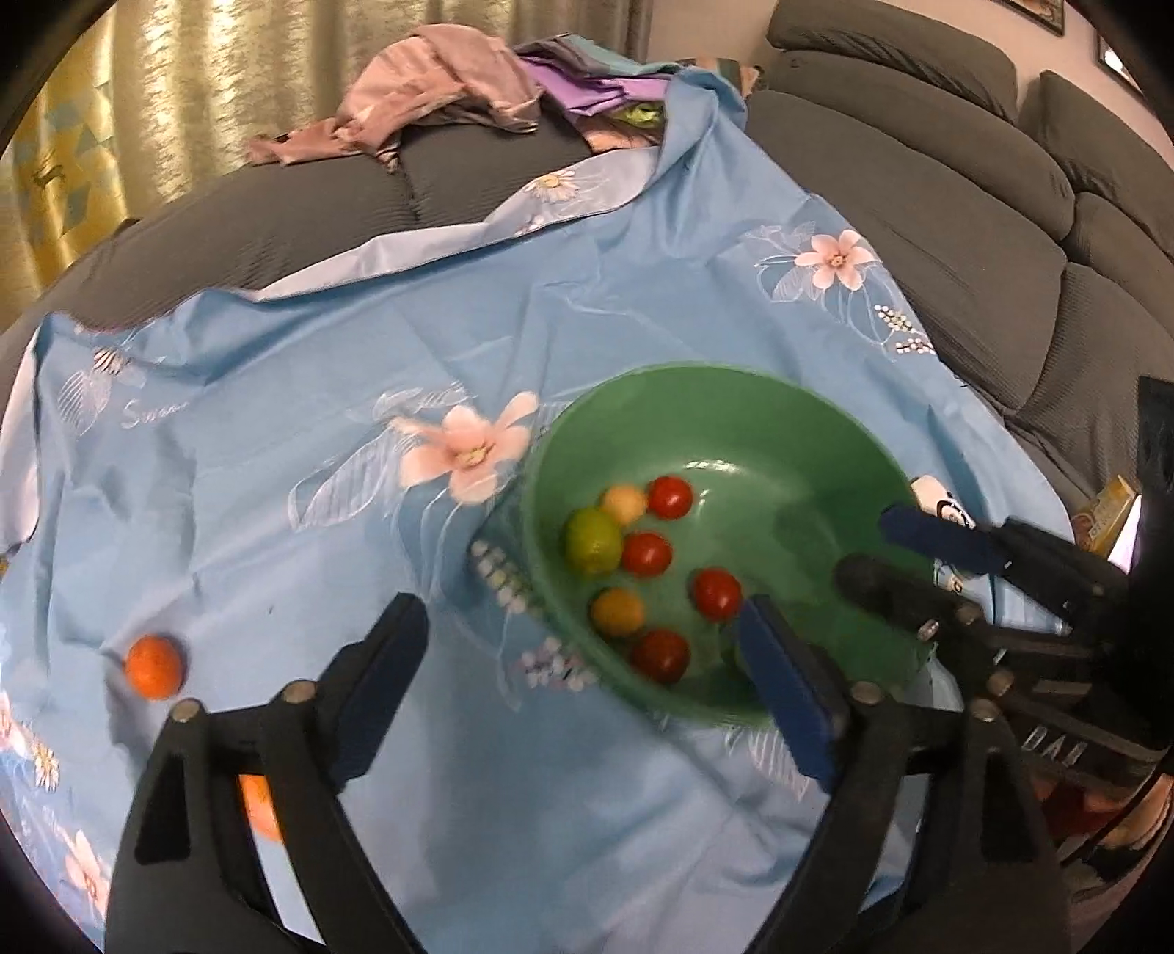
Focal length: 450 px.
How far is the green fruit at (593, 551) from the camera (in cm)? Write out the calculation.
Actual size: about 3.7 cm
Endpoints: (593, 508), (593, 575)
Size in pixels = 575 - 508 = 67 px
Distance from the camera = focal length * actual size / size in pixels = 450 * 3.7 / 67 = 24.9 cm
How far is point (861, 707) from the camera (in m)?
0.06
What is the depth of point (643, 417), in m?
0.27
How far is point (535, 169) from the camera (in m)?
0.50
